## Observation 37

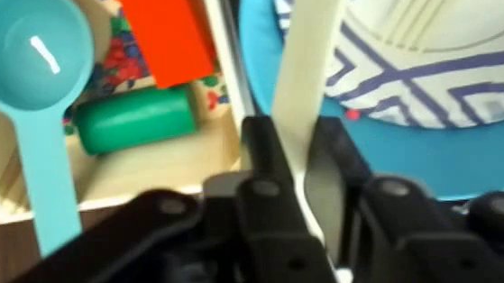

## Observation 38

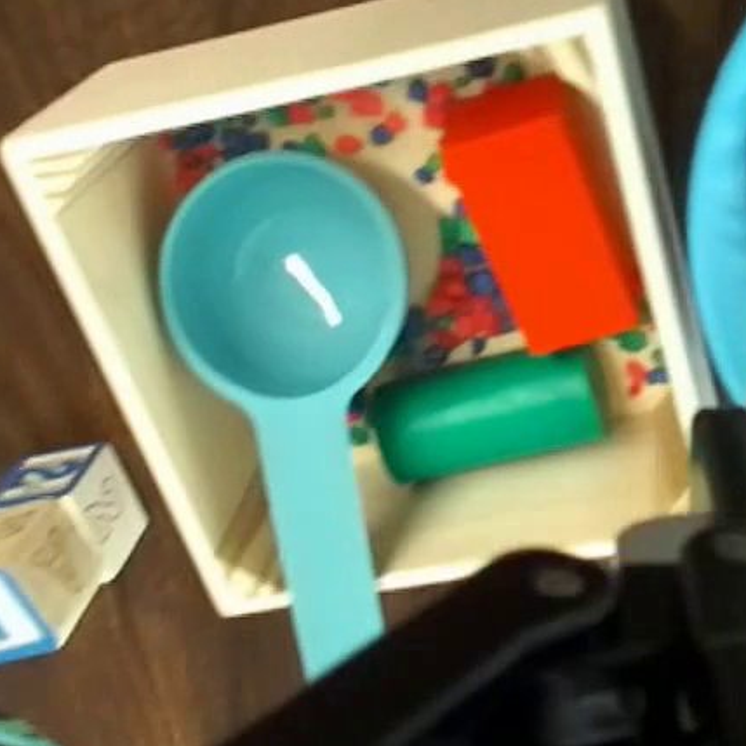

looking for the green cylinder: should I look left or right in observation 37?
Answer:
left
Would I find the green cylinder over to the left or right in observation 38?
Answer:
right
